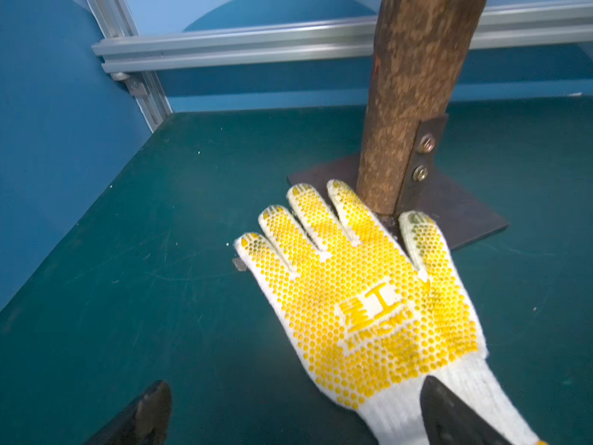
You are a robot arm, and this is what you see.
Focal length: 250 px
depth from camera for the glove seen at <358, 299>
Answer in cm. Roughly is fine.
16
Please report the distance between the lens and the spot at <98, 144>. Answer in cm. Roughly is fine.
31
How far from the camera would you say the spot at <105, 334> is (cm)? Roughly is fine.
17
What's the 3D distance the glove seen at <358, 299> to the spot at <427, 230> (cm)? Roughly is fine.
7
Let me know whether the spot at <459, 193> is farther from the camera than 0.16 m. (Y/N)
Y
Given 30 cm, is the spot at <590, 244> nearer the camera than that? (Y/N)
Y
